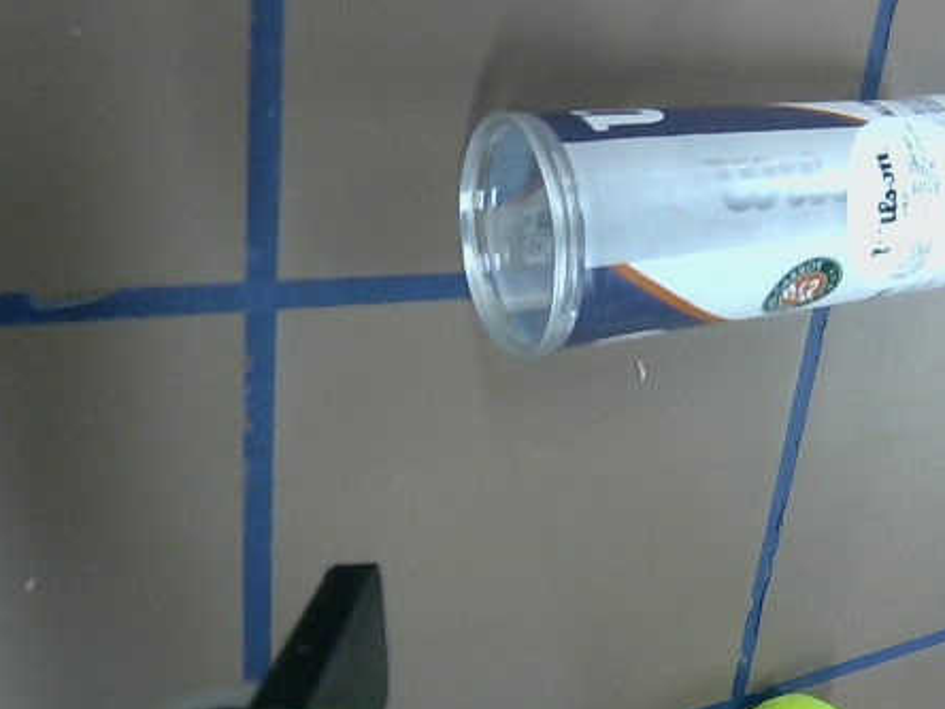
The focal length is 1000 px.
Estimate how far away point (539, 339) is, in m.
0.304
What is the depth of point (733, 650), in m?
0.501
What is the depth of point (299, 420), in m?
0.340
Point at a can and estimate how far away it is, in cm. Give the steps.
Pixel: (741, 220)
Edges: (747, 106), (755, 315)
Size in pixels = √((755 - 747)² + (315 - 106)²) = 209 px
True size ≈ 6.9 cm
Distance = focal length × true size / size in pixels = 1000 × 6.9 / 209 = 33.0 cm
